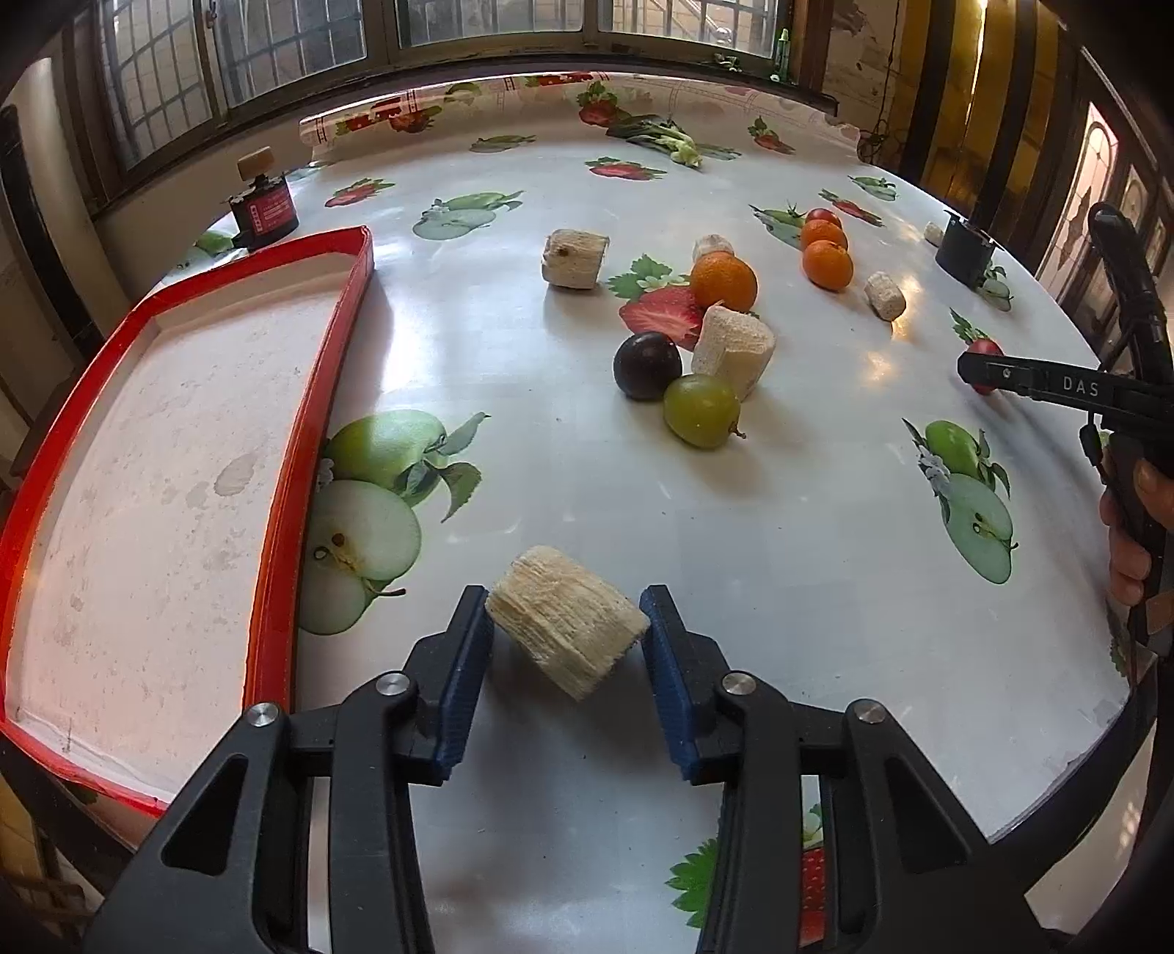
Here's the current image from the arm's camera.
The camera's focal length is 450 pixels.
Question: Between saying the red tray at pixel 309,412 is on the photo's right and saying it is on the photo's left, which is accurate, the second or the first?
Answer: the second

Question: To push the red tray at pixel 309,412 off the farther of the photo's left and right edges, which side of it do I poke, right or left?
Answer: left

